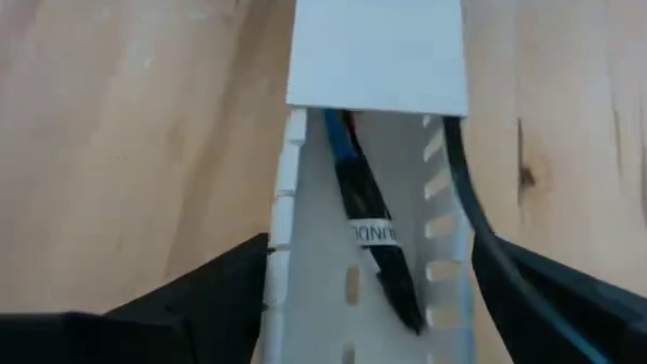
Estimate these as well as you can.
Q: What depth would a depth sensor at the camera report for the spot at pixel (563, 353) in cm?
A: approx. 6.0 cm
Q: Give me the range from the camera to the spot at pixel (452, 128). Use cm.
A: approx. 9.5 cm
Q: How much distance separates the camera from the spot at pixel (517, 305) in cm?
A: approx. 7.2 cm
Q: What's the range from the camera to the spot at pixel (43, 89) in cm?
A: approx. 14.5 cm
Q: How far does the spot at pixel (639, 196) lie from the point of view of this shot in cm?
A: approx. 14.5 cm
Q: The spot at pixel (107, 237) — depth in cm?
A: approx. 13.0 cm
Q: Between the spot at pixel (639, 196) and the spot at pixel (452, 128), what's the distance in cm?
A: approx. 11.4 cm
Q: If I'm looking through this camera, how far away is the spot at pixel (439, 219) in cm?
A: approx. 11.0 cm
